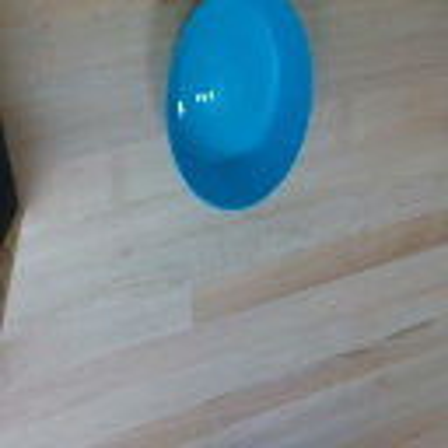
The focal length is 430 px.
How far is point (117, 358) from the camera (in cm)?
37.9
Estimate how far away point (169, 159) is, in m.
0.336
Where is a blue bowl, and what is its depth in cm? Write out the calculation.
Pixel: (239, 99)
Edge pixels: (166, 105), (309, 105)
Size in pixels = 309 - 166 = 143 px
Physical size ≈ 11.1 cm
Distance = focal length · physical size / size in pixels = 430 · 11.1 / 143 = 33.4 cm
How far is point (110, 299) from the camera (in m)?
0.359
